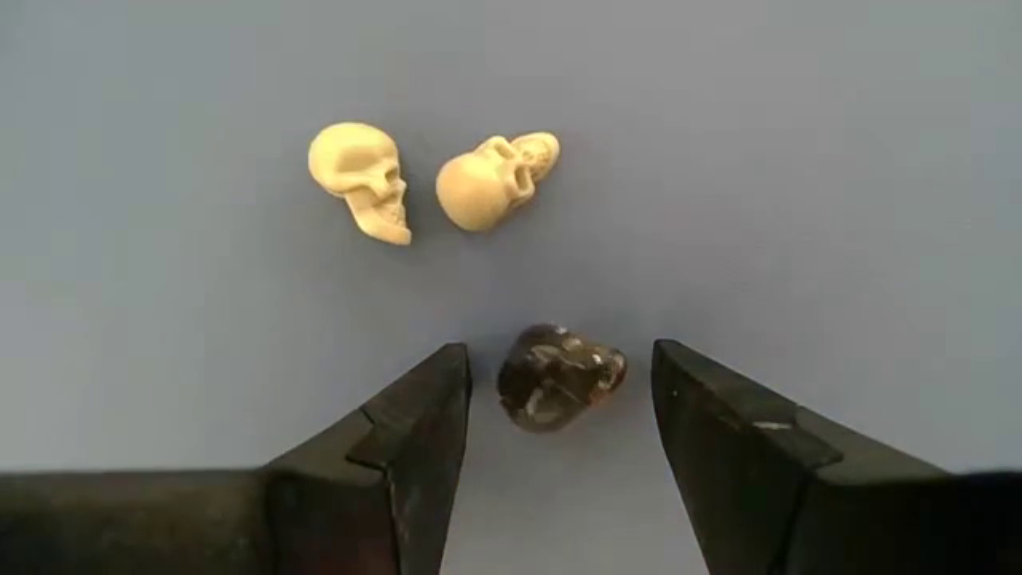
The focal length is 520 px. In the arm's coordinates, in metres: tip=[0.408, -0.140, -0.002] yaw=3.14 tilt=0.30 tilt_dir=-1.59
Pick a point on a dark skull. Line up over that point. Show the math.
Dark skull: at (559, 379)
Where the gripper would land: (558, 373)
Error right in the picture ≈ 0.000 m
Error up in the picture ≈ 0.001 m
Picture right, in the arm's axes = (cos(yaw), sin(yaw)) = (cos(3.14), sin(3.14)) = (-1.000, 0.002)
Picture up, in the arm's axes = (-sin(yaw), cos(yaw)) = (-0.002, -1.000)
Move = error right × picture right + error up × picture up = 0.000 × (-1.000, 0.002) + 0.001 × (-0.002, -1.000) = (0.000, -0.001) m
New position = tip + move = (0.408, -0.140) + (0.000, -0.001) = (0.408, -0.141) m
Length of the move = √(0.000² + (-0.001)²) = 0.001 m
Already lined up (within 0.02 m)? 0.001 < 0.02, so yes
